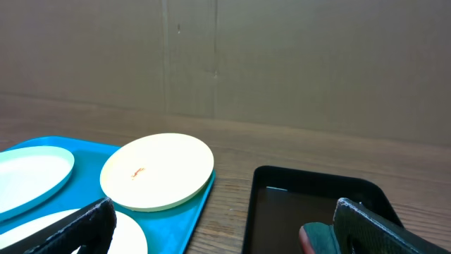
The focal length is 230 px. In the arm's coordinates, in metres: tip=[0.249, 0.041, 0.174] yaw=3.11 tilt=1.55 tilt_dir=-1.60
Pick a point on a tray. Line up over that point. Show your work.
Tray: at (168, 225)
Spot straight below the gripper: below the picture
Offset right in the picture ≈ -0.071 m
Offset up in the picture ≈ 0.152 m
Picture right, in the arm's axes = (cos(yaw), sin(yaw)) = (cos(3.11), sin(3.11)) = (-1.000, 0.032)
Picture up, in the arm's axes = (-sin(yaw), cos(yaw)) = (-0.032, -1.000)
Move = offset right × picture right + offset up × picture up = -0.071 × (-1.000, 0.032) + 0.152 × (-0.032, -1.000) = (0.066, -0.154) m
Target = tip + move = (0.249, 0.041) + (0.066, -0.154) = (0.315, -0.113) m
Distance to move = √(0.066² + (-0.154)²) = 0.168 m
Lined up before moving (within 0.02 m)? 0.168 ≥ 0.02, so no
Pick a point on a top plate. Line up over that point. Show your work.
Top plate: at (156, 173)
Spot straight below the gripper: below the picture
Offset right in the picture ≈ -0.114 m
Offset up in the picture ≈ 0.256 m
Picture right, in the arm's axes = (cos(yaw), sin(yaw)) = (cos(3.11), sin(3.11)) = (-1.000, 0.032)
Picture up, in the arm's axes = (-sin(yaw), cos(yaw)) = (-0.032, -1.000)
Move = offset right × picture right + offset up × picture up = -0.114 × (-1.000, 0.032) + 0.256 × (-0.032, -1.000) = (0.106, -0.260) m
Target = tip + move = (0.249, 0.041) + (0.106, -0.260) = (0.355, -0.219) m
Distance to move = √(0.106² + (-0.260)²) = 0.281 m
Lined up before moving (within 0.02 m)? 0.281 ≥ 0.02, so no
